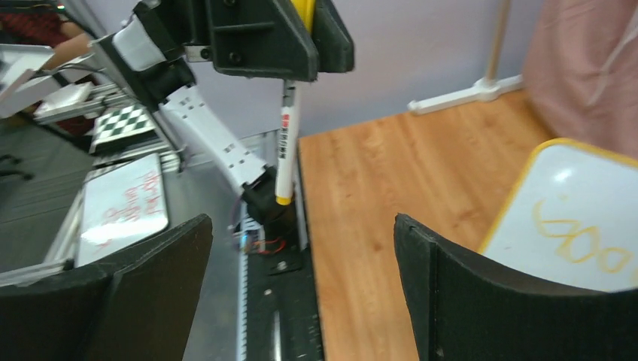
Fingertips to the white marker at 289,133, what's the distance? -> It's 0.059 m.
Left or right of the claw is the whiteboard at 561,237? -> For the whiteboard at 561,237, it's right.
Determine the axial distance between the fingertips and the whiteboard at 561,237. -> Something like 0.092 m.
